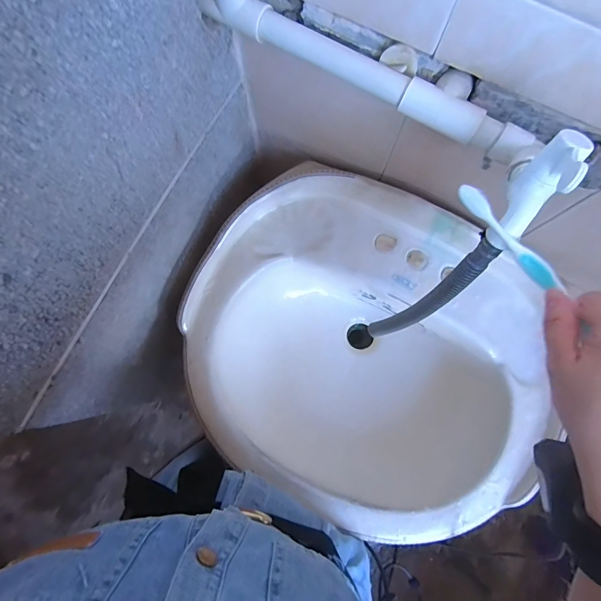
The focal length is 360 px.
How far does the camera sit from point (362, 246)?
1.741ft

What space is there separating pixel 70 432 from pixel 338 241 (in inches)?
47.88

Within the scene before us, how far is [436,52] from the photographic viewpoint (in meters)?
0.31

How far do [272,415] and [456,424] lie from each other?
0.31 metres

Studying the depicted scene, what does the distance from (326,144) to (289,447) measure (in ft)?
1.68

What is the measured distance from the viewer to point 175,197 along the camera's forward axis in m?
0.45

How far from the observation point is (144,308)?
0.51 metres

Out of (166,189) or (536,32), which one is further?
(166,189)

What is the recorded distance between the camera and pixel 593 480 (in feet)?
0.72

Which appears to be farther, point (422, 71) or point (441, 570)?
point (441, 570)

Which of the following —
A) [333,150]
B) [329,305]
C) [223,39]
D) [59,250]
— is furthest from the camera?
[329,305]

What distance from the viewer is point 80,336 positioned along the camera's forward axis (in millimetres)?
398

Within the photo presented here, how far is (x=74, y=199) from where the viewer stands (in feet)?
1.00

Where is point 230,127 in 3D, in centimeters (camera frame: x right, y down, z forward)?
(-9.5, -23.3, 48.4)

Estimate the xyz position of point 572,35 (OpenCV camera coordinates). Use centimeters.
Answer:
(19.0, -18.4, 25.0)

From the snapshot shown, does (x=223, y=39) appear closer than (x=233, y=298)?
Yes

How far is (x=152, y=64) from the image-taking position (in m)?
0.32

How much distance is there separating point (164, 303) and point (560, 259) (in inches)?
22.09

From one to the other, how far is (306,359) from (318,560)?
40.2 centimetres

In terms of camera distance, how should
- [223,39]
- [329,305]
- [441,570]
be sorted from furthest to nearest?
1. [441,570]
2. [329,305]
3. [223,39]

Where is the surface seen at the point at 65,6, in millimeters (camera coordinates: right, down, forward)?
(-147, -184, 225)

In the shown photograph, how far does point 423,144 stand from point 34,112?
1.207 ft

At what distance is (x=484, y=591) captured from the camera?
117.6 centimetres
